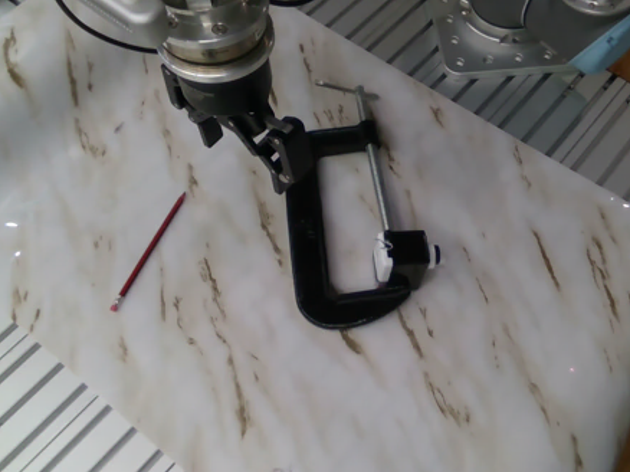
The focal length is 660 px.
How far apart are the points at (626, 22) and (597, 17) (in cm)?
3.9
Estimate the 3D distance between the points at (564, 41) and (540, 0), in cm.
6.4
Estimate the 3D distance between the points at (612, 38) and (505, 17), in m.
0.181
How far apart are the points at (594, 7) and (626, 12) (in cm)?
4.3
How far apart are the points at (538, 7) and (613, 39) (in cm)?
11.3
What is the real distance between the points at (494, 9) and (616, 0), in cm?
20.0
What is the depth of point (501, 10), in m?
0.966
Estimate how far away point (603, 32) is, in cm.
85.2
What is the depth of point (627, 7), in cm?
82.8
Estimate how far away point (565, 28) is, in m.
0.873
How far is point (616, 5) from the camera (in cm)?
82.3
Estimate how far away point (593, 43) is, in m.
0.864
